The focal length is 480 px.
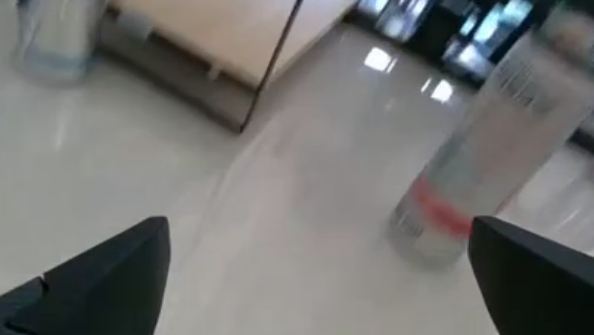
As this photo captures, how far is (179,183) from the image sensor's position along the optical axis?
291 mm

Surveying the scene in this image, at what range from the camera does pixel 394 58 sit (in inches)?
26.40

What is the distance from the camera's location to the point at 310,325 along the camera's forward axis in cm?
25.4

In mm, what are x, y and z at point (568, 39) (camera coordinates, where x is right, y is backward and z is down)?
(143, -254, -68)

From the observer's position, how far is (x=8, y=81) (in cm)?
29.5

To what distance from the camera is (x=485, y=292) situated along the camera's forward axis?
0.338ft

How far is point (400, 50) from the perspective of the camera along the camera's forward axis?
701 millimetres

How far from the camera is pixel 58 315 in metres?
0.062

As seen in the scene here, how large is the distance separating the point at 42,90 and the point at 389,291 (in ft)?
0.845

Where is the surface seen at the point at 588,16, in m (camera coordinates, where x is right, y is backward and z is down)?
(0.154, -0.255, -0.080)

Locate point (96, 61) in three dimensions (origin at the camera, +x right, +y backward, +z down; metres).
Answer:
(-0.153, -0.354, -0.081)

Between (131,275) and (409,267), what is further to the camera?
(409,267)

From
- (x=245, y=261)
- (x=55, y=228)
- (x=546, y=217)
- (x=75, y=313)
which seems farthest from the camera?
(x=546, y=217)

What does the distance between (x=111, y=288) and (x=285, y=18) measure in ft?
1.394

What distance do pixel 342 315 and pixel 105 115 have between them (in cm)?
19.6

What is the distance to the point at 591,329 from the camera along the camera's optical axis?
0.074m

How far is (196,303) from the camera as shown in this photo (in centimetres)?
23.3

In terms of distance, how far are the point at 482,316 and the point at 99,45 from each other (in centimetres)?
32.8

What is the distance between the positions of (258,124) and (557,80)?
212mm

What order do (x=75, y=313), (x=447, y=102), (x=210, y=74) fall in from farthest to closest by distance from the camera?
(x=447, y=102) → (x=210, y=74) → (x=75, y=313)

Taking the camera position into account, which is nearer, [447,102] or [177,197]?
[177,197]

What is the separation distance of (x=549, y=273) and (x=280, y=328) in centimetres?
18.1

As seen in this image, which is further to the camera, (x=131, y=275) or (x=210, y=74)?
(x=210, y=74)
